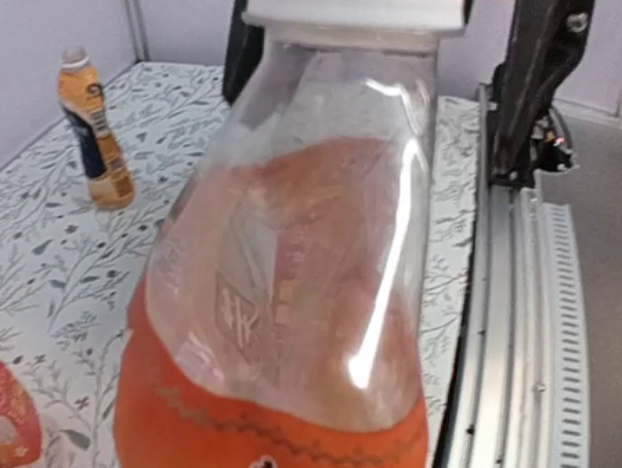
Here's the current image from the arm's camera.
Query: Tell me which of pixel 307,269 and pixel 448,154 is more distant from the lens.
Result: Pixel 448,154
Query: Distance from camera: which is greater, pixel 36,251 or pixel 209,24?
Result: Pixel 209,24
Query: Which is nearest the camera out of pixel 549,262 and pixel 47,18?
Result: Pixel 549,262
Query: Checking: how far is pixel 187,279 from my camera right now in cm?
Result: 6.5 centimeters
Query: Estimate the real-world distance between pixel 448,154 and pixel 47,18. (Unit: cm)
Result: 72.2 centimeters
